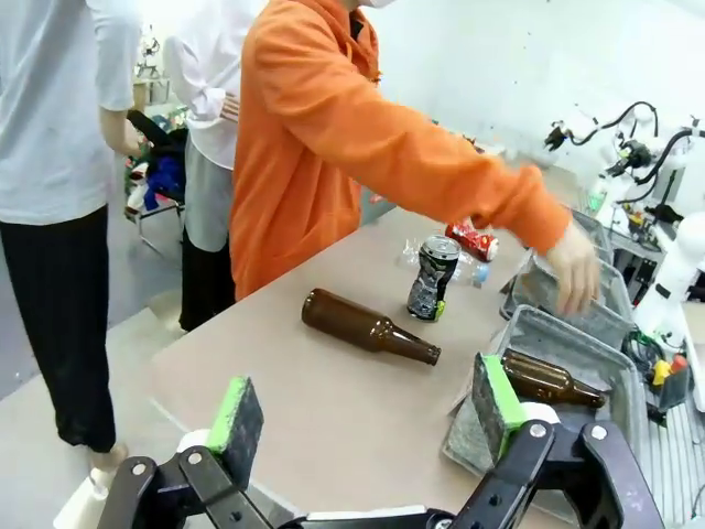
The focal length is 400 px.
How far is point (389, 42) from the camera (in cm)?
279.8
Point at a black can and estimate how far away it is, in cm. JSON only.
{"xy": [438, 254], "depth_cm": 55.0}
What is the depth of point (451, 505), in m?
0.355
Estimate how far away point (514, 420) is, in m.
0.098
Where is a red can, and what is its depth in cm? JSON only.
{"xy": [480, 245], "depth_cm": 85.0}
